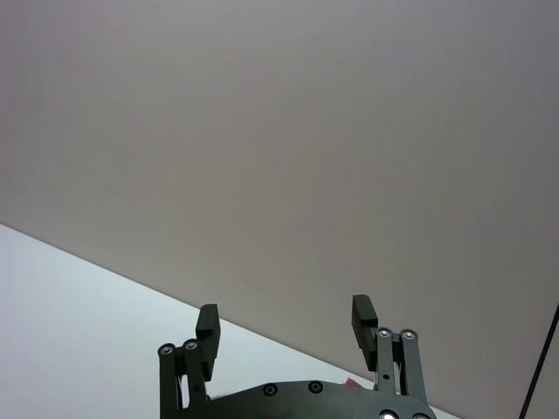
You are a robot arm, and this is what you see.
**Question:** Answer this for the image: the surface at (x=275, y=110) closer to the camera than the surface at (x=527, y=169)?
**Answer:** no

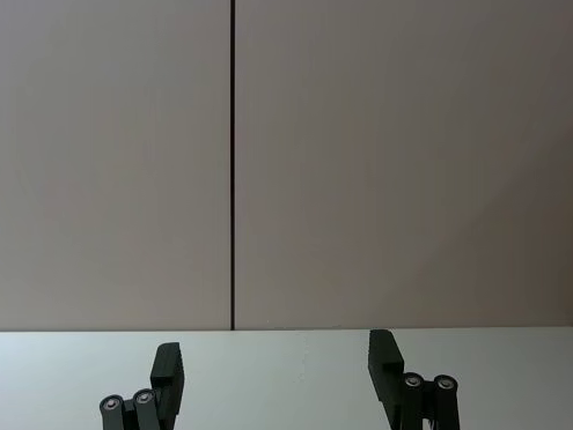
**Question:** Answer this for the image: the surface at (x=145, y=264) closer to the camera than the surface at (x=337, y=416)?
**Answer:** no

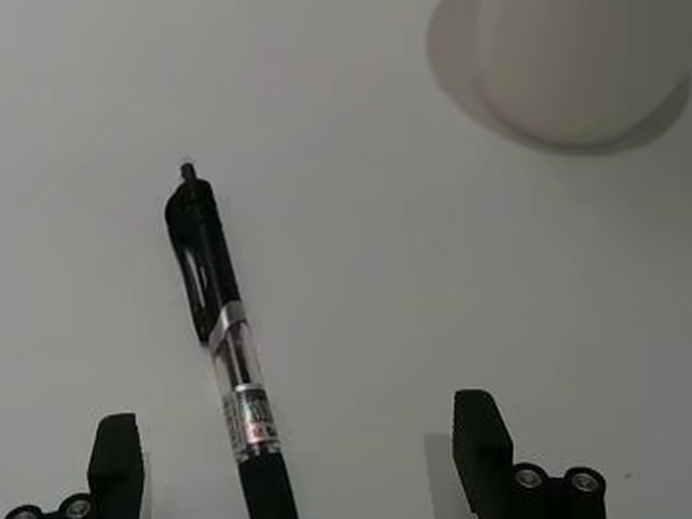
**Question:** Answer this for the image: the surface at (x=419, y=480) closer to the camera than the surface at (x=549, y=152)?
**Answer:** yes

